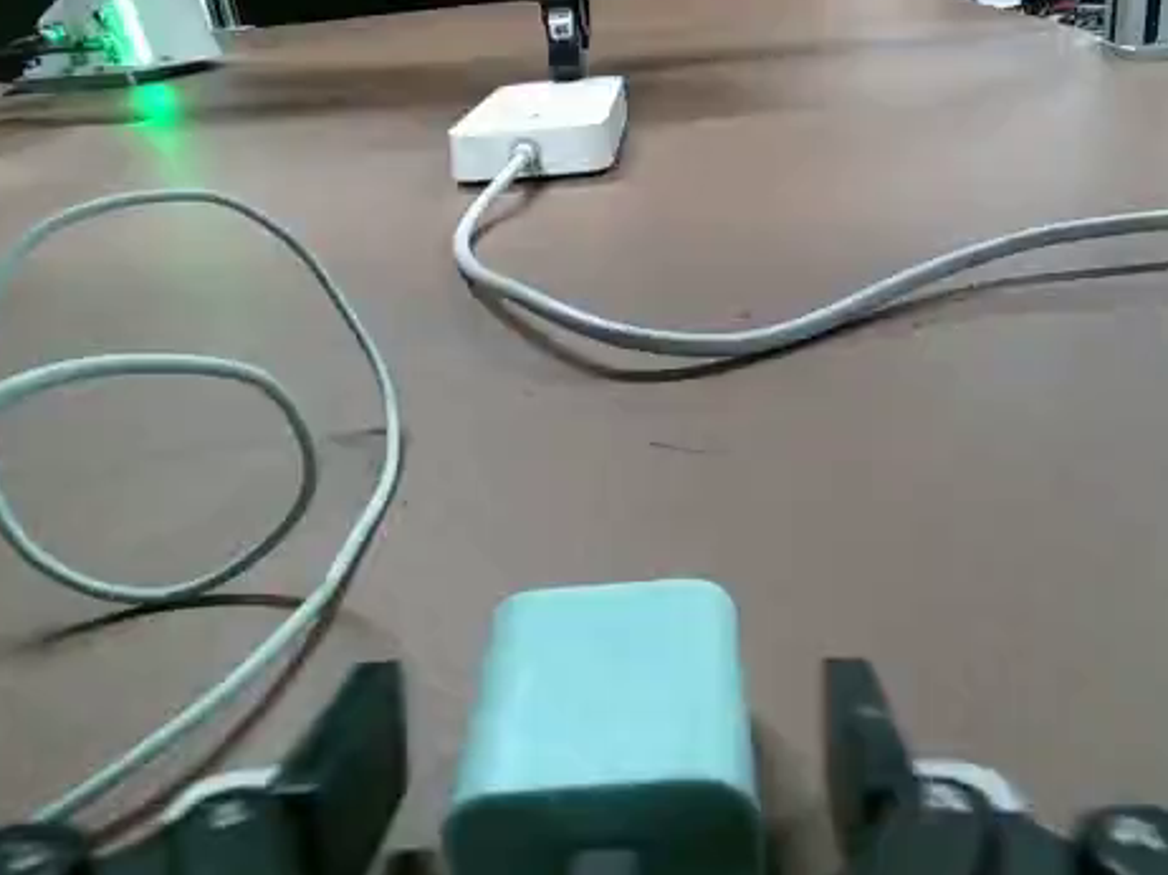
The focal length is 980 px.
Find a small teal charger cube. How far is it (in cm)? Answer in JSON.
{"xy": [610, 742], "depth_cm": 13.1}
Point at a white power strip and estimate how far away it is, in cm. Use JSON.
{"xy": [572, 122], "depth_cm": 51.8}
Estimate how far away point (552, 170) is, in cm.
52.1
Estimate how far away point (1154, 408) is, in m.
0.250
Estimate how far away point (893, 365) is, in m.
0.287
